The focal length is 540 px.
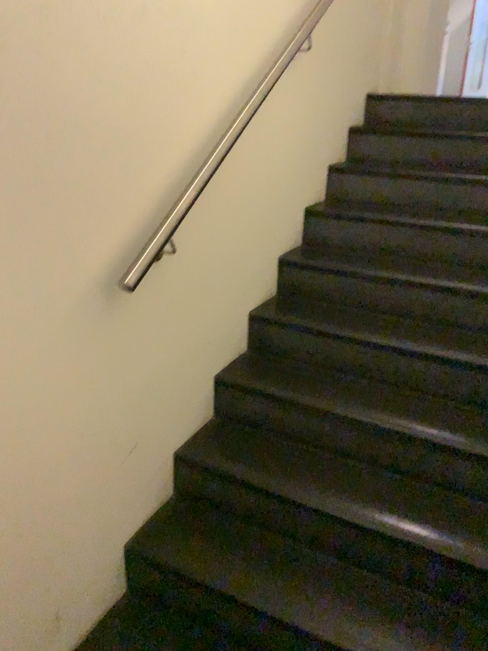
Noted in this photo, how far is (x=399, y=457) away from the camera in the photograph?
1739 millimetres

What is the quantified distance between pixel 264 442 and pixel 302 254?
0.89 metres

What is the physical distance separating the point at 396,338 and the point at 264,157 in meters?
0.81

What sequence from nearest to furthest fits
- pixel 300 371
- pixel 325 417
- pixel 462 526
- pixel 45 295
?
pixel 45 295, pixel 462 526, pixel 325 417, pixel 300 371

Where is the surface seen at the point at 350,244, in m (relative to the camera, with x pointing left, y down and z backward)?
(-0.46, -0.32, -2.33)

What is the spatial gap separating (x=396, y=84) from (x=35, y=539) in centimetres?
295

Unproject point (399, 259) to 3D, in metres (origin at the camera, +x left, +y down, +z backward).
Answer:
(-0.63, -0.24, -2.19)

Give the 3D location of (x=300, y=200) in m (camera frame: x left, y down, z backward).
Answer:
(-0.25, -0.51, -2.36)

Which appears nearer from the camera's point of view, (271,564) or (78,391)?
(78,391)

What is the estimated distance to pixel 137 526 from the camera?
1.70 metres

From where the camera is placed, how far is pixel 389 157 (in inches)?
103

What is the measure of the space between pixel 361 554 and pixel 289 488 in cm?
27

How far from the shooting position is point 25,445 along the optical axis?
118 cm

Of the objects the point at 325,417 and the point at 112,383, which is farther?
the point at 325,417

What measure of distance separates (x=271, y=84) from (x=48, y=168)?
39.3 inches

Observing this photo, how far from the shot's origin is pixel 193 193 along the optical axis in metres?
1.55

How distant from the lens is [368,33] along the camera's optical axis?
108 inches

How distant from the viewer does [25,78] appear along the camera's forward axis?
1.00 m

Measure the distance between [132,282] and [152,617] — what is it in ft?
3.33

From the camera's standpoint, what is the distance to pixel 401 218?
235 cm

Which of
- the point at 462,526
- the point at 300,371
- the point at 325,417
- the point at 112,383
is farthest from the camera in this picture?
the point at 300,371

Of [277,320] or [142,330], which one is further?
[277,320]

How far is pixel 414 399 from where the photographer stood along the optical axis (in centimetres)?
181
